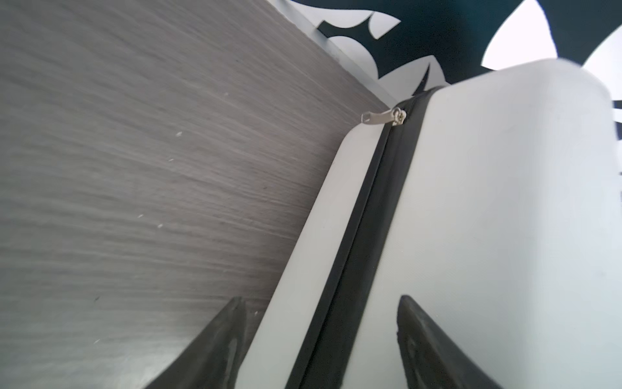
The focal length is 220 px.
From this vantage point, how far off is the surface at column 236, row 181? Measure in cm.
roughly 21.6 centimeters
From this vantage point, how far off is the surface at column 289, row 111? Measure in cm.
roughly 25.1 centimeters
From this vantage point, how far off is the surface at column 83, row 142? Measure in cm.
roughly 15.7 centimeters
